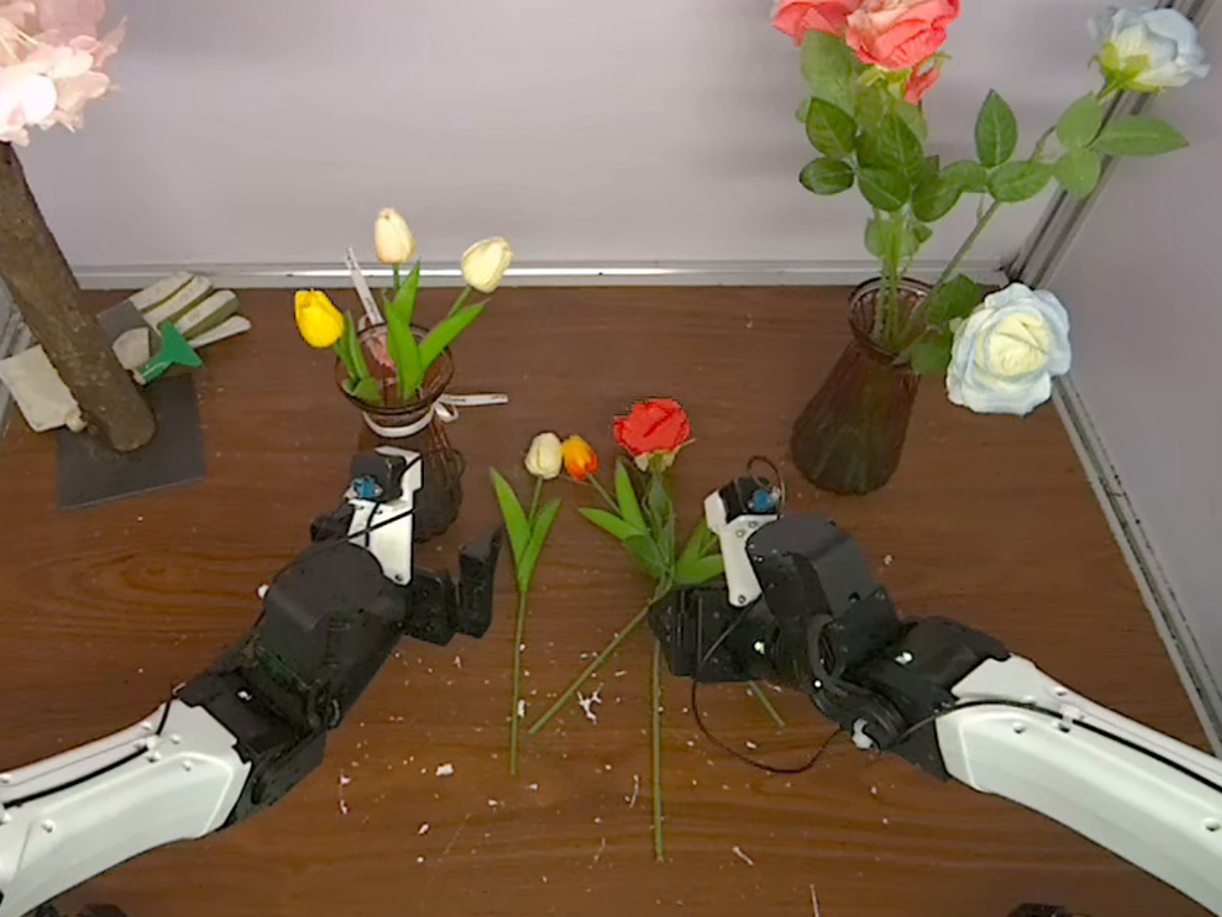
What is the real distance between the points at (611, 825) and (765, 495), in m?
0.30
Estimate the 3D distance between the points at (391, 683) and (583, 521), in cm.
24.0
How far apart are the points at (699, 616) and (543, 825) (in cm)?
23.3
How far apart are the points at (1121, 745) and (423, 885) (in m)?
0.52
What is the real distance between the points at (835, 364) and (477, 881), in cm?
54.3
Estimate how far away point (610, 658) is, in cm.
93.2
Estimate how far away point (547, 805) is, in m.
0.86
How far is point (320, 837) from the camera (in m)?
0.85
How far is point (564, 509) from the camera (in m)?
1.03
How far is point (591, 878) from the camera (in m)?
0.82
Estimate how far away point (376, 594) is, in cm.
64.3
